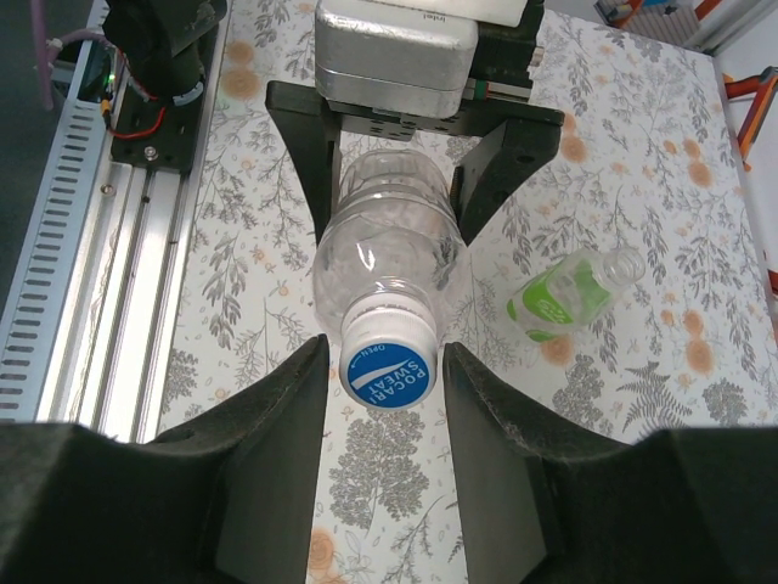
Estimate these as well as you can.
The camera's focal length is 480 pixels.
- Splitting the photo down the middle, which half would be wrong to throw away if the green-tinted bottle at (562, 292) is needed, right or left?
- Right
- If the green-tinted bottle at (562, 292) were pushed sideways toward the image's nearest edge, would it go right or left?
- Right
